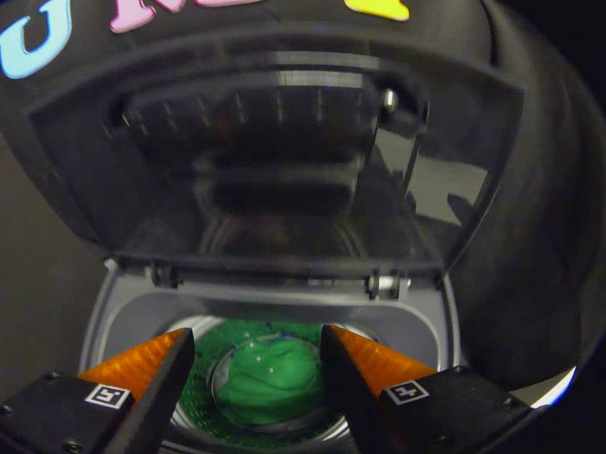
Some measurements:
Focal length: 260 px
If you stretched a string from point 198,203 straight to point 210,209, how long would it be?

~1.2 cm

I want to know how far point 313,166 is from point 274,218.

Approximately 6.5 cm.

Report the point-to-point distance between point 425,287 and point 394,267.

The distance is about 6.6 cm.

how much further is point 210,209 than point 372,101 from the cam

By about 6.8 cm.

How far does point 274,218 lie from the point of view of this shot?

Maybe 21.8 cm.

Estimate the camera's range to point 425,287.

I'd estimate 28.5 cm.

